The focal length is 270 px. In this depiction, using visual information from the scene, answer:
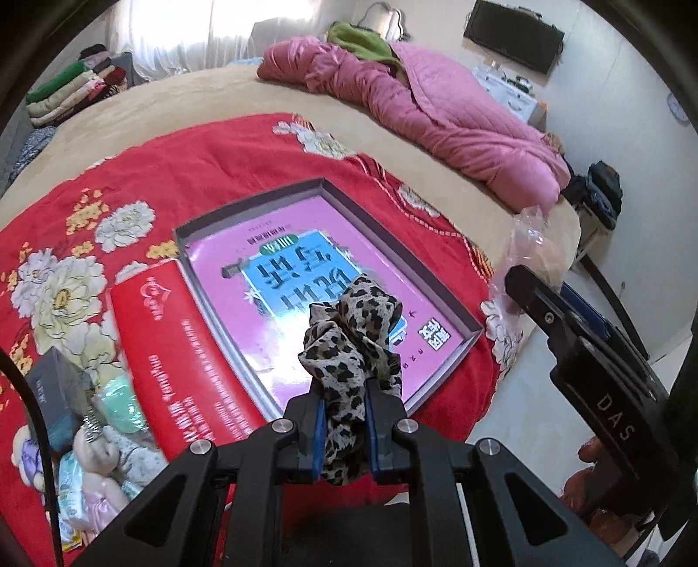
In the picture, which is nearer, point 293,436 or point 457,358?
point 293,436

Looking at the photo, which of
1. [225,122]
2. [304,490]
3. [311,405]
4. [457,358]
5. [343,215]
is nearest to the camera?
[311,405]

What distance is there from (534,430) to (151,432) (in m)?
1.160

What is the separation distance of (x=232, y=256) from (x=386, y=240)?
0.615ft

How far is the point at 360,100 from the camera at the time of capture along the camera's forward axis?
683 millimetres

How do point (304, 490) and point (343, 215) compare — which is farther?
point (343, 215)

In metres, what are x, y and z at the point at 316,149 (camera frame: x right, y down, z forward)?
(-0.056, -0.296, 0.447)

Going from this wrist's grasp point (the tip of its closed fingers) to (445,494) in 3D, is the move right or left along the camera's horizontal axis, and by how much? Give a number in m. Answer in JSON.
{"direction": "right", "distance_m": 0.022}

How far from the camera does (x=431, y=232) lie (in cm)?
38.4

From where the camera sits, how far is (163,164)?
0.357 meters

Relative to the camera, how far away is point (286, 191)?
0.335 m

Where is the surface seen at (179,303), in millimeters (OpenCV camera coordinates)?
(-116, -1, 161)

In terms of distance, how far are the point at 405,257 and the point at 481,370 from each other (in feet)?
0.538

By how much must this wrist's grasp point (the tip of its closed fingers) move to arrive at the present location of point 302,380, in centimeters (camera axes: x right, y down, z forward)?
(-3.9, 3.3, 10.2)

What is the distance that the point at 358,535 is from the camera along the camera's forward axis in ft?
0.522

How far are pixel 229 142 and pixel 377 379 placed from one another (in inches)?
20.08

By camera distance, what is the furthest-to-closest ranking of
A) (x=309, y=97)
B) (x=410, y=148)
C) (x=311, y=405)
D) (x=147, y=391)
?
(x=309, y=97)
(x=410, y=148)
(x=147, y=391)
(x=311, y=405)

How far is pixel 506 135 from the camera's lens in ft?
1.830

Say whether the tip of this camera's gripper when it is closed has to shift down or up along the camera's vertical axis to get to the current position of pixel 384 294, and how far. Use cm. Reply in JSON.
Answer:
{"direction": "up", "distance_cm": 3.9}

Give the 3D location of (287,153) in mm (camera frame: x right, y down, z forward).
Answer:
(-101, -261, 402)

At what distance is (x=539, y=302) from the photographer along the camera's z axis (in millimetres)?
101

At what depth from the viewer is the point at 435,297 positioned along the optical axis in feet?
1.005

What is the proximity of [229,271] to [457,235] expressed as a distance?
32.6 centimetres

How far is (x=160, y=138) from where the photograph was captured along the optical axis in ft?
1.306

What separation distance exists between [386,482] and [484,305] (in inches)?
12.48

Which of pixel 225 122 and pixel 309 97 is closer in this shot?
pixel 225 122

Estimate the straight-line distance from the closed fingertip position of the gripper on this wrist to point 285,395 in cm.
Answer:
11.5
